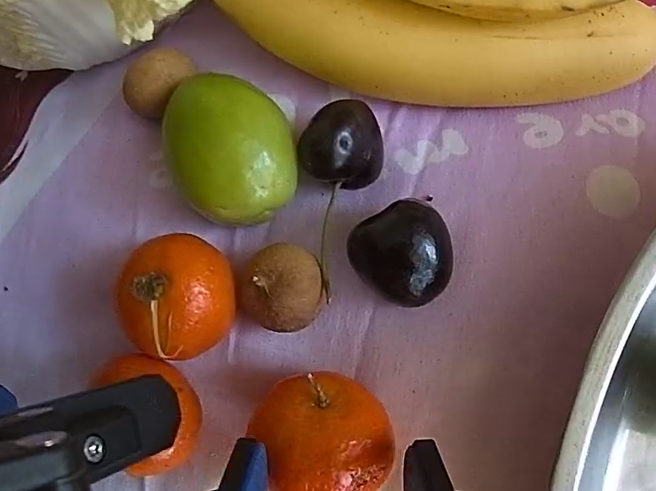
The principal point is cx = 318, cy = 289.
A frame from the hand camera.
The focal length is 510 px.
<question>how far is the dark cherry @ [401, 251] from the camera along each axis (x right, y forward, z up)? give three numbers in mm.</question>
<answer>(20, 140, 18)</answer>
